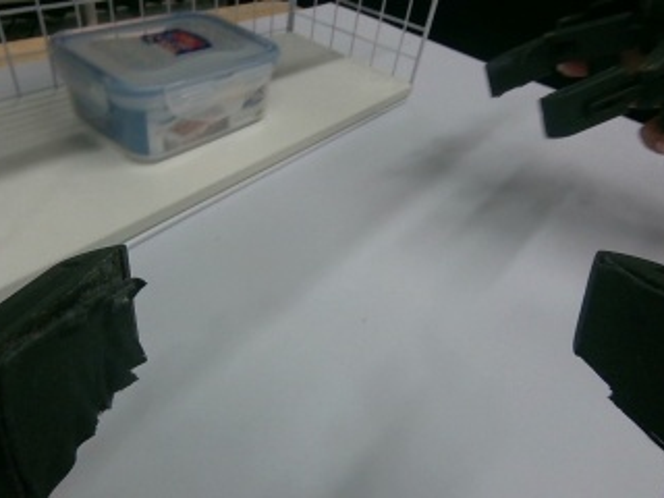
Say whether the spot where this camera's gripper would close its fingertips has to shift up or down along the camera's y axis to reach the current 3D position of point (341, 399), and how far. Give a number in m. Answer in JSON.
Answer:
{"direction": "down", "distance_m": 0.058}

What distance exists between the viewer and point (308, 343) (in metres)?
0.215

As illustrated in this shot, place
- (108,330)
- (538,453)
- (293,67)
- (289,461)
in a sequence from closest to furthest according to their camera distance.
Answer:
(108,330), (289,461), (538,453), (293,67)

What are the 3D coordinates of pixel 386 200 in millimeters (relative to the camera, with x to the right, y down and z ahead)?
(37, -34, 312)

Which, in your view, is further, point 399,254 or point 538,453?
point 399,254

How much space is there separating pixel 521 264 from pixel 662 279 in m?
0.217

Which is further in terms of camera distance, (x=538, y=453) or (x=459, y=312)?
(x=459, y=312)

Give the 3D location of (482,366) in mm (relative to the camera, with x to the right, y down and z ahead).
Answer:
(73, 57, 223)

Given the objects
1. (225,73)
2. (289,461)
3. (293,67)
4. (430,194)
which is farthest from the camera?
(293,67)

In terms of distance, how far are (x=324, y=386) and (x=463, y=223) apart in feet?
0.532

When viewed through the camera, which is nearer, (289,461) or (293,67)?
(289,461)

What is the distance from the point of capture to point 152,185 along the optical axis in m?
0.257

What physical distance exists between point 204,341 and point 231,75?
0.166m

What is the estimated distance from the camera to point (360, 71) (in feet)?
1.414

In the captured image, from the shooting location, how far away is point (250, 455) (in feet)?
0.564

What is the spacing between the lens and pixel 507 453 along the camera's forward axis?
192 millimetres

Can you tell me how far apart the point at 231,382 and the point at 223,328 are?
2.9 centimetres

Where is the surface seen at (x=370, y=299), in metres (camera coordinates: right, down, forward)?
(0.020, 0.027, 0.242)

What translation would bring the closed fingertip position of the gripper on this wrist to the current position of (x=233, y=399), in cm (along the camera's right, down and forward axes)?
(-4.6, 5.6, 7.3)

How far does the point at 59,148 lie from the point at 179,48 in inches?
3.79

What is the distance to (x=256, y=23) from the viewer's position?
1.694 ft

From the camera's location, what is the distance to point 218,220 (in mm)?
266

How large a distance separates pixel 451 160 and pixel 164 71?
225 millimetres

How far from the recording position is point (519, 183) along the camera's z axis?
1.177 feet

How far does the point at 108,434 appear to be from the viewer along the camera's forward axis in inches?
6.58

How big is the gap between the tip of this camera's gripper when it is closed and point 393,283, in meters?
0.144

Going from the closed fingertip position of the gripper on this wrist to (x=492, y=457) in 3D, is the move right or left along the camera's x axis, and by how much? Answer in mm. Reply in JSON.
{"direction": "right", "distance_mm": 62}
